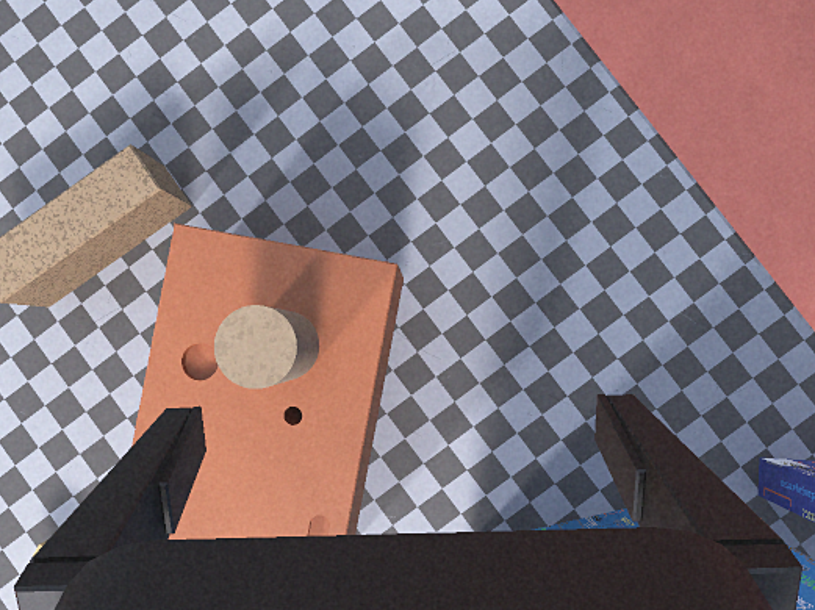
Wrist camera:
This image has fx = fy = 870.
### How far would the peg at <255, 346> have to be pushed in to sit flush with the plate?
0.05m.

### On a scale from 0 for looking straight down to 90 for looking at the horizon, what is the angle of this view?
3 deg.

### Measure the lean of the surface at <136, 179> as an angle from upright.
90 deg.

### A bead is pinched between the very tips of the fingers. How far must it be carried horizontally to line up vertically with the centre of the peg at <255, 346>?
0.04m.

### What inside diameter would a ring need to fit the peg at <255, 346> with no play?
0.02m.

